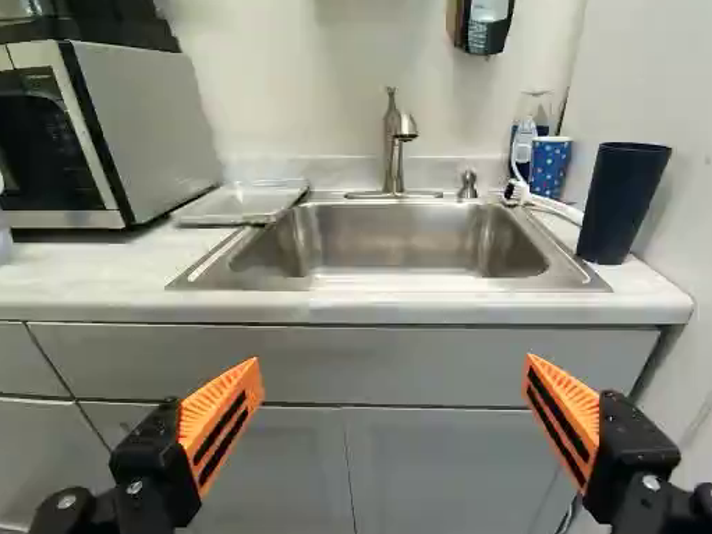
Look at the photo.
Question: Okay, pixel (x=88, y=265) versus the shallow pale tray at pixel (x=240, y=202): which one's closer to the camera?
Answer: pixel (x=88, y=265)

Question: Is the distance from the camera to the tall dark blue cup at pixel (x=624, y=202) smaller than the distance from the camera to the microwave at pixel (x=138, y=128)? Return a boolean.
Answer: true

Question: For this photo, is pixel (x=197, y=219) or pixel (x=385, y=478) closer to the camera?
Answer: pixel (x=385, y=478)

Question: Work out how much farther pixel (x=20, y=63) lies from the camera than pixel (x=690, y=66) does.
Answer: 13.6 cm

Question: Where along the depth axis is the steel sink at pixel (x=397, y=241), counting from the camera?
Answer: 87.8 cm

